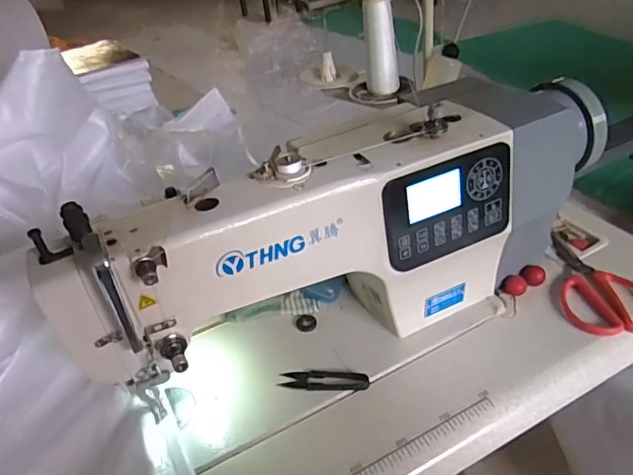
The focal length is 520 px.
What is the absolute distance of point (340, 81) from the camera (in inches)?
40.66

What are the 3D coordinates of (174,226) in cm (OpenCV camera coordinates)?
(-11.9, -0.9, 43.5)

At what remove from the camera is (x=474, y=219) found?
0.549 metres

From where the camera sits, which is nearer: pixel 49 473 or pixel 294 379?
pixel 49 473

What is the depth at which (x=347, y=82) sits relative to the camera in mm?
1025

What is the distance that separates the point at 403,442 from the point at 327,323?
0.593 feet

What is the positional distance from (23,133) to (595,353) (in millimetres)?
921

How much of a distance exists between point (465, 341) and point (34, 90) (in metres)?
0.789

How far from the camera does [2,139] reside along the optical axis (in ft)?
2.882

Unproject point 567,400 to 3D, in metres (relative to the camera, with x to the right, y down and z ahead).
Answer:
(0.269, 0.174, 0.558)

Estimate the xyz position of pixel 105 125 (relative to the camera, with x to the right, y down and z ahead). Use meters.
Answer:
(-0.442, -0.234, 1.089)

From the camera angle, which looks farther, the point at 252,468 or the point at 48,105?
the point at 48,105

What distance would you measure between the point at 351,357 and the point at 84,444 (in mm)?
291

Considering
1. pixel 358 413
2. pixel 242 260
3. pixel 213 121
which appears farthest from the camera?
pixel 213 121

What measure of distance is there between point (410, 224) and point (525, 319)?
219mm

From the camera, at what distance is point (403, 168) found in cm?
48.6

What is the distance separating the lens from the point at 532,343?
59.2 centimetres

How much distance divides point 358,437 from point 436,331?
16.5cm

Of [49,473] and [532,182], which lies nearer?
[49,473]

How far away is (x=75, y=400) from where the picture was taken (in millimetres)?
571

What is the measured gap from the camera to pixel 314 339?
628 mm

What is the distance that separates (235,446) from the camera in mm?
521

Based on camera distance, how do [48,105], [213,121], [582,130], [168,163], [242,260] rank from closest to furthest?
[242,260] < [582,130] < [48,105] < [168,163] < [213,121]
